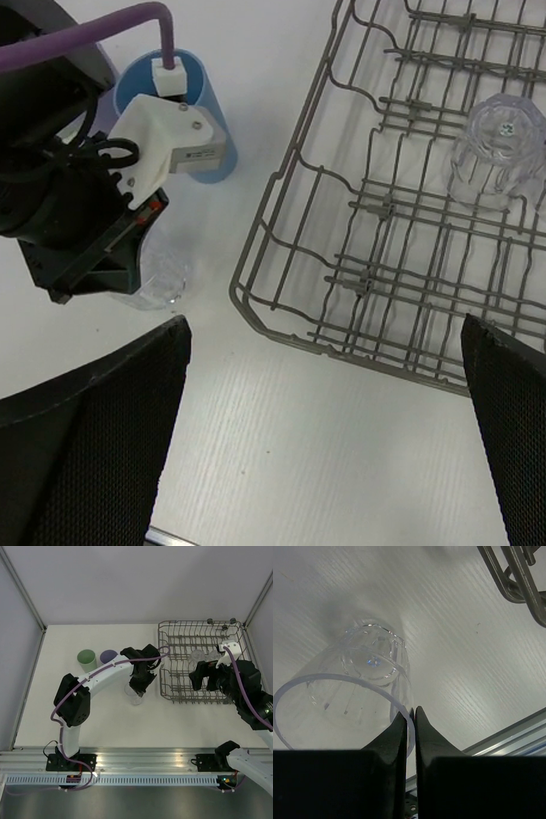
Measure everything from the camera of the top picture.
<question>With respect to the gripper, is the blue tumbler at <205, 92> located on the left or on the right? Tell me briefly.</question>
<answer>Left, that's it.</answer>
<question>Give the along-axis distance from the fingertip plane to the blue tumbler at <205, 92>. In centimeters, please. Tell me briefly.</question>
<answer>29.4cm.</answer>
